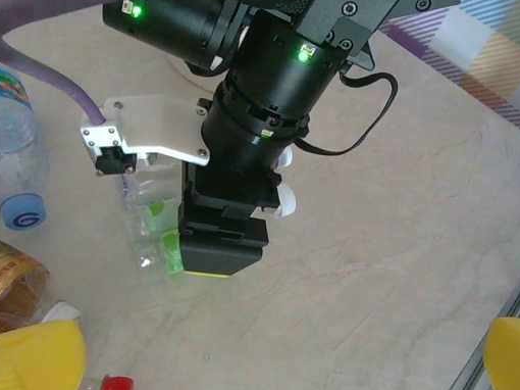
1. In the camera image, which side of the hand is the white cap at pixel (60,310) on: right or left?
left
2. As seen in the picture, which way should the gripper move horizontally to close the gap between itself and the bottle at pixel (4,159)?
left
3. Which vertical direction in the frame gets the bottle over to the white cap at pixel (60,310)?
down
